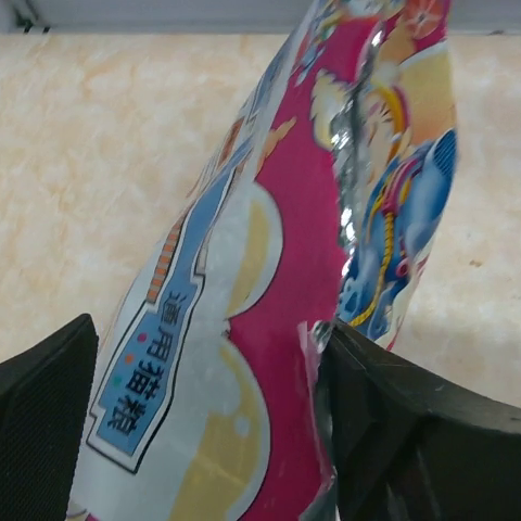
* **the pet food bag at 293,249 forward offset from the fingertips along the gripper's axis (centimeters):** 1.1
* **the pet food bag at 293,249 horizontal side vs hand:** right
